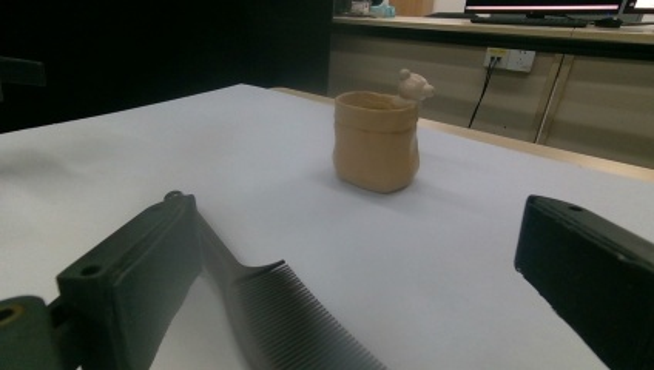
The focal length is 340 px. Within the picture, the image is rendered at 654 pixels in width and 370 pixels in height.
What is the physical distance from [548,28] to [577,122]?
364 mm

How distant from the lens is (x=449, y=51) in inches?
55.90

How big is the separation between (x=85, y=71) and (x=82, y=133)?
72.4 centimetres

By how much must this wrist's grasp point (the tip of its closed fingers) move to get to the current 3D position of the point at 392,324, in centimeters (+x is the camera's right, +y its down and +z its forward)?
(2.8, 7.2, 7.5)

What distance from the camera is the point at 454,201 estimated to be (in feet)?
0.987

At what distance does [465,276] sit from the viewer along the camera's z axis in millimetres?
219

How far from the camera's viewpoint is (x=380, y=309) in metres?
0.197

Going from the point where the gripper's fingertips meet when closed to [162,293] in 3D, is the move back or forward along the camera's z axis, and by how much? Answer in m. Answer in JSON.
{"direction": "back", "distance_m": 0.041}

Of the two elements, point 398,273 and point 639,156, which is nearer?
point 398,273

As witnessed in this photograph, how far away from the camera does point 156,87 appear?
117.6cm

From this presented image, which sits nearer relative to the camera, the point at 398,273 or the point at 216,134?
the point at 398,273

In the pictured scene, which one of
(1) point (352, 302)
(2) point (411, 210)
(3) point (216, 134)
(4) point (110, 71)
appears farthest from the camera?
(4) point (110, 71)

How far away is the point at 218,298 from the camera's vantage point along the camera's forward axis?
0.204 metres

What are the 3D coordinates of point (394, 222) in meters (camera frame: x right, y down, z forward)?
(0.055, 0.031, 0.273)

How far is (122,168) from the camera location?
0.355m

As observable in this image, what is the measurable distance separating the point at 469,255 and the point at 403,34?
1.361 metres

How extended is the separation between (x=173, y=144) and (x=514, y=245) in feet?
1.251

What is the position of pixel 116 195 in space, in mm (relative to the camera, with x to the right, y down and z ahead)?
(-194, 10, 307)

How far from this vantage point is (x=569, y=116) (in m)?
1.246

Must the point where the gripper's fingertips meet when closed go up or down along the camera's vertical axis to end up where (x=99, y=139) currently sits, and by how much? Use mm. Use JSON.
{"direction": "up", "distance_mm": 64}

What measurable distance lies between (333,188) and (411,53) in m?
1.394

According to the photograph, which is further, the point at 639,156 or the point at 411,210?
the point at 639,156

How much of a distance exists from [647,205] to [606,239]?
0.319m

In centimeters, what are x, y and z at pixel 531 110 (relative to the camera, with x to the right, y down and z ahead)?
(81.5, -29.5, 132.5)

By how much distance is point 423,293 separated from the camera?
20.7 cm

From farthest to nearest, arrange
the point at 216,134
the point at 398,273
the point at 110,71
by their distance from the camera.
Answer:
the point at 110,71 → the point at 216,134 → the point at 398,273

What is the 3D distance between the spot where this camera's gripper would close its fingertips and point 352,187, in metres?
0.211
